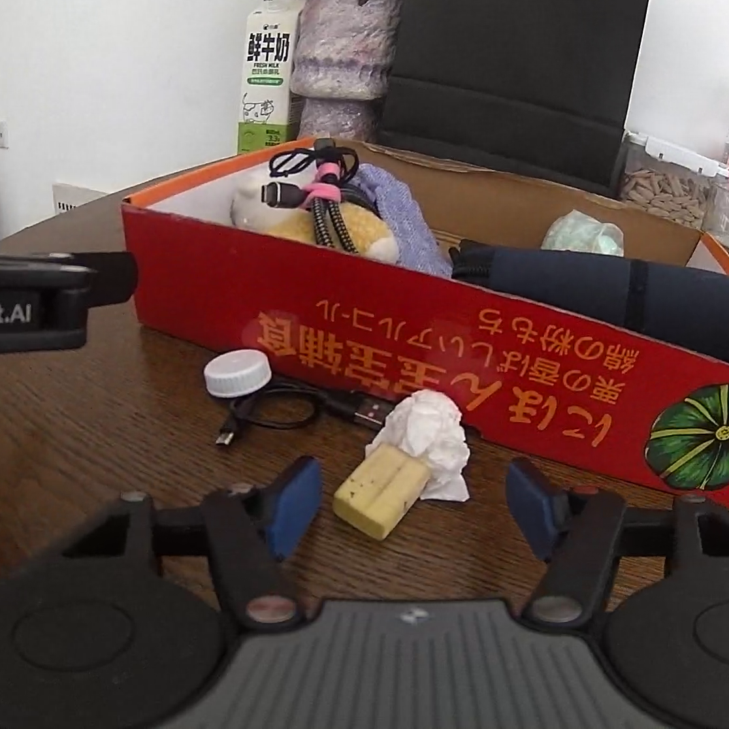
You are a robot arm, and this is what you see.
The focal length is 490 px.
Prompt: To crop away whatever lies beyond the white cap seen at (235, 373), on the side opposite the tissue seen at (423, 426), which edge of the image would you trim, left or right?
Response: left

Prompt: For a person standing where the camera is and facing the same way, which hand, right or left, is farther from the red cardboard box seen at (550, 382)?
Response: left

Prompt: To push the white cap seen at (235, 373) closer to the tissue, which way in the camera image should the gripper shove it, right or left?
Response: right

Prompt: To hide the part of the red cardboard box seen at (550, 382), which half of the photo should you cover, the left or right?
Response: right

